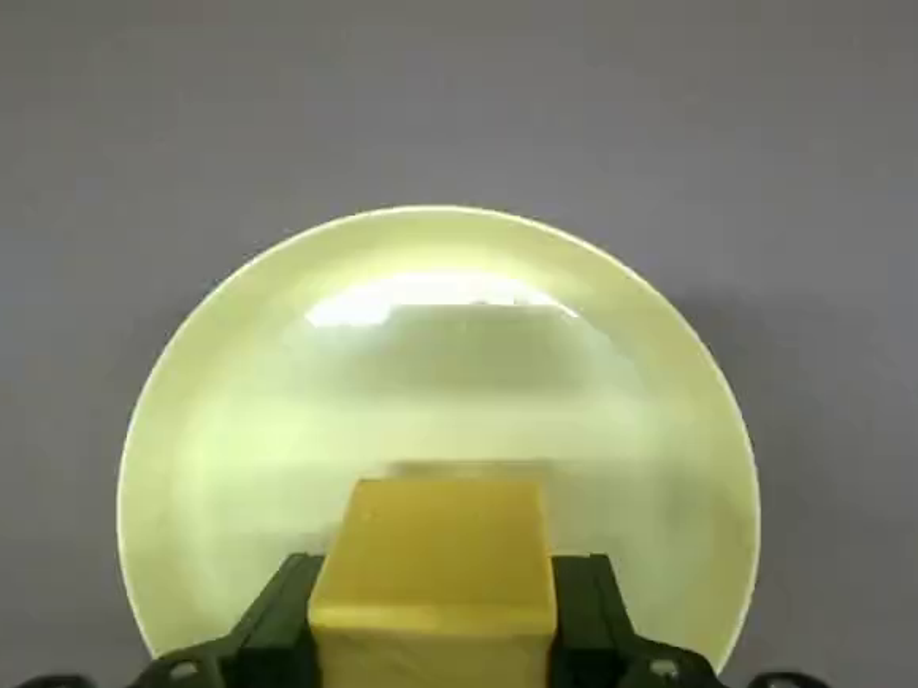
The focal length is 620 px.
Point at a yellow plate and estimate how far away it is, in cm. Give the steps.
Location: (416, 340)
Edges: (130, 425), (747, 441)
Apparent size = sqrt((747 - 130)**2 + (441 - 425)**2) = 617 px
Actual size ~ 17.9 cm
Distance = focal length * actual size / apparent size = 620 * 17.9 / 617 = 18.0 cm
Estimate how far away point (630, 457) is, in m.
0.187
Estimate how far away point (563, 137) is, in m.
0.182
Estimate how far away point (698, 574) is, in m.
0.186
